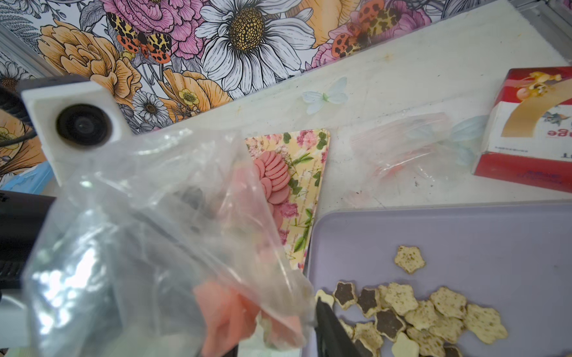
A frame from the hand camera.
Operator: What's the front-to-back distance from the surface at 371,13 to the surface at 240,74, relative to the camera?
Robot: 125 mm
